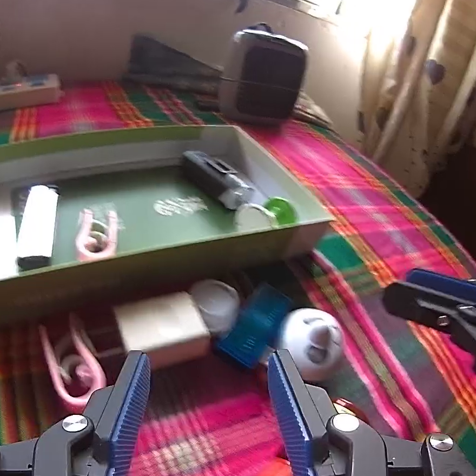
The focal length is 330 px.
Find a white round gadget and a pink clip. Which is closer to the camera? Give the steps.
White round gadget: pixel (310, 334), depth ≈ 17.0 cm
Pink clip: pixel (97, 238), depth ≈ 19.1 cm
Depths: 17.0 < 19.1
Closer to the camera: white round gadget
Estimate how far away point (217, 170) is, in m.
0.26
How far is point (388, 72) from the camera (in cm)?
48.6
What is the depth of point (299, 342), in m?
0.17
